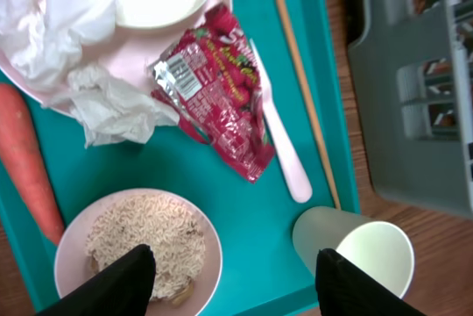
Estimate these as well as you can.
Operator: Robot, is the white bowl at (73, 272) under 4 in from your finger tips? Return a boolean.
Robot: false
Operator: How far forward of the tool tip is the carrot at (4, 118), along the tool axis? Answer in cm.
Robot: Looks like 12.2 cm.
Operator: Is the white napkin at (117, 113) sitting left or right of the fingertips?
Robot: left
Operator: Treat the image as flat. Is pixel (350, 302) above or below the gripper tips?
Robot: In the image, pixel (350, 302) is below the gripper tips.
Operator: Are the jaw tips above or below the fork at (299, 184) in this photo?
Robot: In the photo, the jaw tips are below the fork at (299, 184).
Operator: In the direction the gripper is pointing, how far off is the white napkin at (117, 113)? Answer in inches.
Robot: 4.3 in in the pointing direction.
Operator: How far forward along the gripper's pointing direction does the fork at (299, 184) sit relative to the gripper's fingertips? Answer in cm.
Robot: 16.6 cm more.
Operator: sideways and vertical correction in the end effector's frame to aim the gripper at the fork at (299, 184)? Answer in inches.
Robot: The in-plane displacement from the gripper axis to the fork at (299, 184) amounts to 2.4 in to the right and 2.8 in down.
